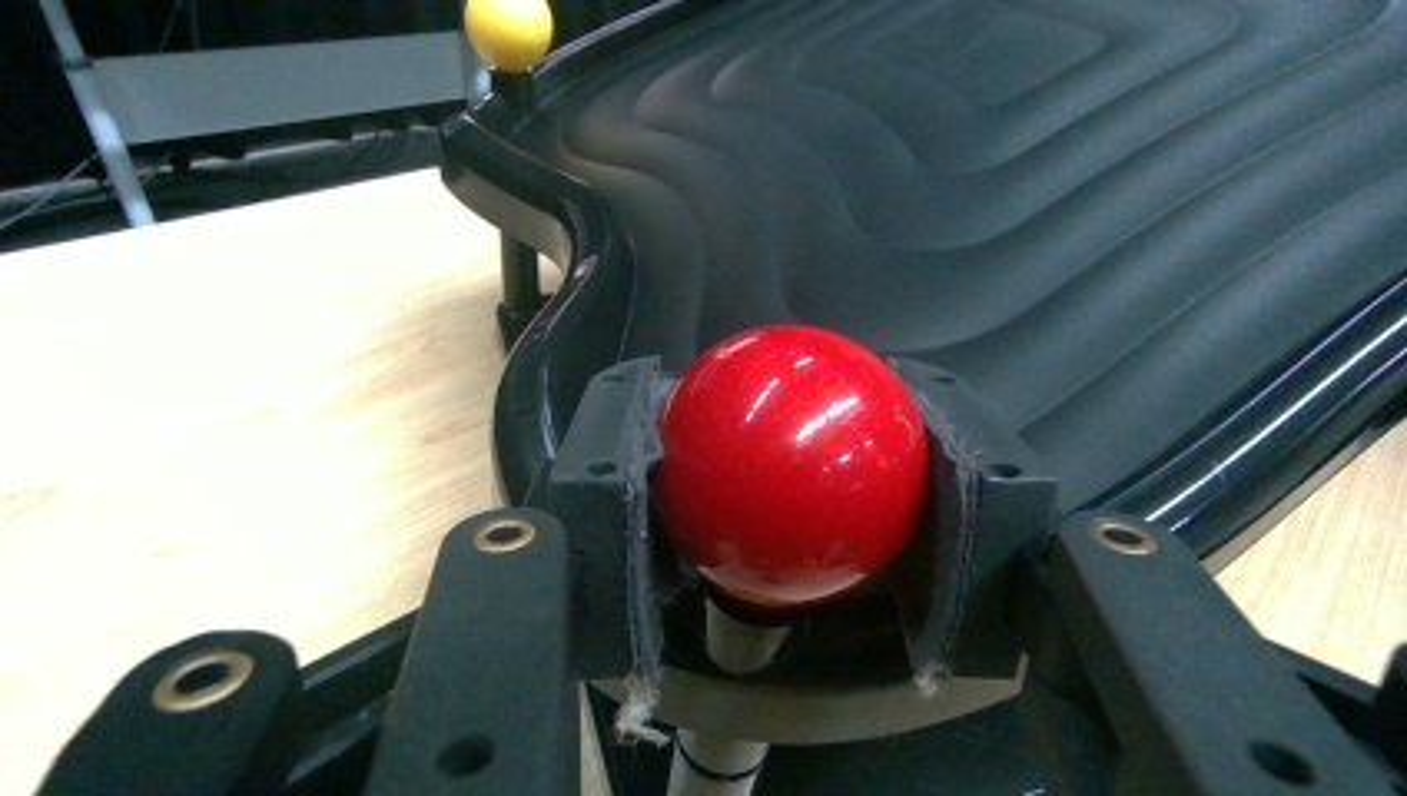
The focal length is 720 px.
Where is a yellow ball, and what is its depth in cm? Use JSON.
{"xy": [509, 44], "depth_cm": 25.3}
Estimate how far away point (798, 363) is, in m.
0.083
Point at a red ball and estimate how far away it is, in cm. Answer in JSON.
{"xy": [794, 465], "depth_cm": 7.5}
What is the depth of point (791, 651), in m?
0.096
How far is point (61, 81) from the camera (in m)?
1.281
